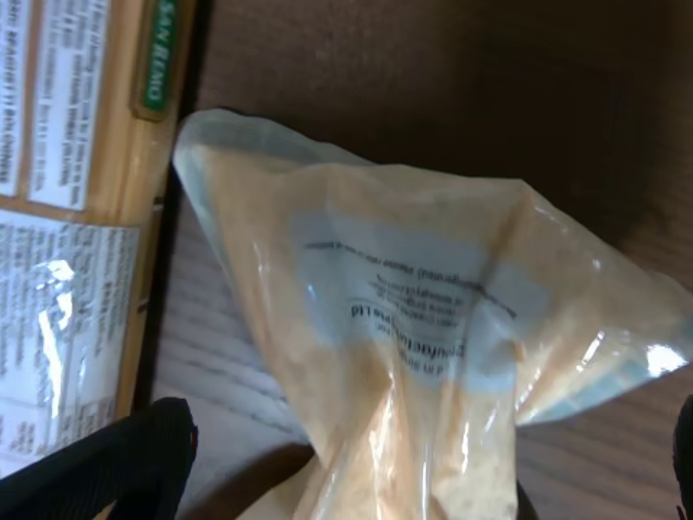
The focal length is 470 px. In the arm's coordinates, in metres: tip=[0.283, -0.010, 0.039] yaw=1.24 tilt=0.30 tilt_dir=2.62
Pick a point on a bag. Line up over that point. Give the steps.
Bag: at (426, 318)
Where the gripper would land: (406, 391)
Gap right in the image ≈ 0.004 m
Gap up in the image ≈ 0.018 m
Image right, in the arm's axes = (cos(yaw), sin(yaw)) = (cos(1.24), sin(1.24)) = (0.325, 0.946)
Image up, in the arm's axes = (-sin(yaw), cos(yaw)) = (-0.946, 0.325)
Move = gap right × image right + gap up × image up = 0.004 × (0.325, 0.946) + 0.018 × (-0.946, 0.325) = (-0.016, 0.010) m
New position = tip + move = (0.283, -0.010) + (-0.016, 0.010) = (0.267, 0.000) m
Length of the move = √((-0.016)² + 0.010²) = 0.019 m
Lined up before the move (within 0.02 m)? 0.019 < 0.02, so yes
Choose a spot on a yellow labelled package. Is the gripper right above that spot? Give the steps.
Yellow labelled package: at (51, 217)
Where the gripper would land: (406, 391)
Gap right in the image ≈ -0.081 m
Gap up in the image ≈ 0.040 m
Image right, in the arm's axes = (cos(yaw), sin(yaw)) = (cos(1.24), sin(1.24)) = (0.325, 0.946)
Image up, in the arm's axes = (-sin(yaw), cos(yaw)) = (-0.946, 0.325)
Move = gap right × image right + gap up × image up = -0.081 × (0.325, 0.946) + 0.040 × (-0.946, 0.325) = (-0.064, -0.064) m
New position = tip + move = (0.283, -0.010) + (-0.064, -0.064) = (0.219, -0.074) m
Length of the move = √((-0.064)² + (-0.064)²) = 0.091 m
Lined up (within 0.02 m)? 0.091 ≥ 0.02, so no
